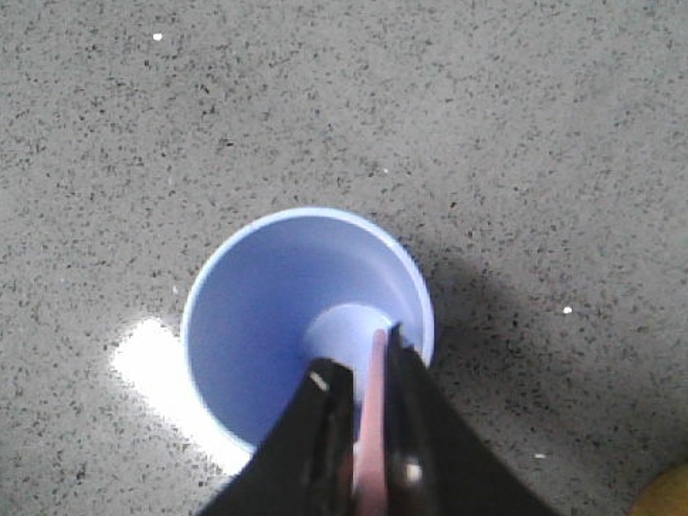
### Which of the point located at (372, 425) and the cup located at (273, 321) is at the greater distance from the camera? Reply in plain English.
Of the point located at (372, 425) and the cup located at (273, 321), the one with the larger depth is the cup.

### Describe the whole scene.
A pale blue cup is seen from above on a speckled grey surface, with a bright patch of light beside it. Dark, blurry gripper fingers and a long pink object reach over the cup from the bottom of the photo. Part of a yellowish-brown object shows in the lower right corner.

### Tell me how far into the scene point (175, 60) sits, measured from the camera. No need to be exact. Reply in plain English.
The distance from the camera to point (175, 60) comes out to 0.36 m.

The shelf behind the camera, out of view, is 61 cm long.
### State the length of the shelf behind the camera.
The shelf behind the camera is 61 cm long.

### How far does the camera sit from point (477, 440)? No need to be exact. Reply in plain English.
Judging by eye, point (477, 440) is 0.09 m from the camera.

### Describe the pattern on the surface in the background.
Grey with dark speckles

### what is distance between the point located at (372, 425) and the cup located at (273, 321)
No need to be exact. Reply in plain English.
The direct distance between the point located at (372, 425) and the cup located at (273, 321) works out to 0.18 m.

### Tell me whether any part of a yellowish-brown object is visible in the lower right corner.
Yes, part of one is.

